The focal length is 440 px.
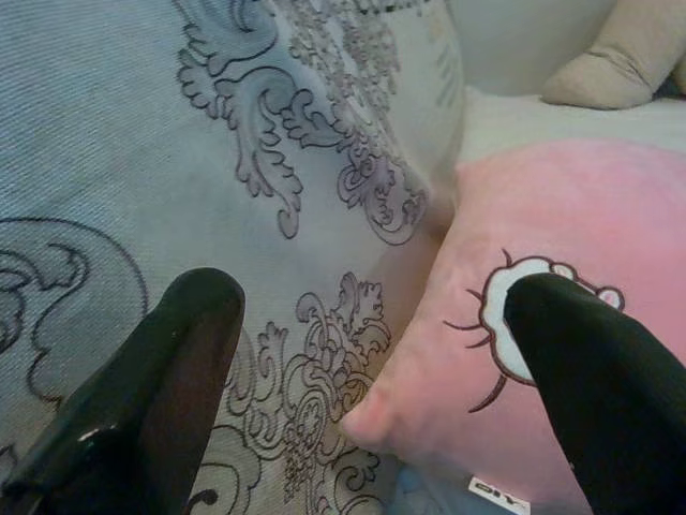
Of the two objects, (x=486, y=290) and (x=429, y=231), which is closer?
(x=486, y=290)

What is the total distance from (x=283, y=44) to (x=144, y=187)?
129 millimetres

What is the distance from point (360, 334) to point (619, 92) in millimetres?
1058

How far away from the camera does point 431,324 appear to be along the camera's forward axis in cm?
26.2

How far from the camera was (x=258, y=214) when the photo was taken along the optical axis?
0.688 ft

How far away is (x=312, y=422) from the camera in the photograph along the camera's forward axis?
0.757 feet

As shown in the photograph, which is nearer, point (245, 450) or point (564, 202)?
point (245, 450)

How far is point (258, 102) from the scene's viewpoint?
21.8 centimetres

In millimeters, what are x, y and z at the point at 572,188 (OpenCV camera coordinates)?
(171, -51, 330)

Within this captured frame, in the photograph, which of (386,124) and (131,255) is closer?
(131,255)

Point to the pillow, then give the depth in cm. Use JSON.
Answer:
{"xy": [579, 209], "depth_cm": 30.6}

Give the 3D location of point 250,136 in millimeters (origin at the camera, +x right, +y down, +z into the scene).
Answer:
(-46, -57, 210)

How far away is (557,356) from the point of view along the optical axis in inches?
3.32

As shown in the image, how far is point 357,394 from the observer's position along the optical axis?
10.54 inches

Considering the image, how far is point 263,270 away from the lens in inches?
8.21

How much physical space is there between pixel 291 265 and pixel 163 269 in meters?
0.077

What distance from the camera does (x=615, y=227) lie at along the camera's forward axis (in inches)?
11.30

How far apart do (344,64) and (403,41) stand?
8.89 inches
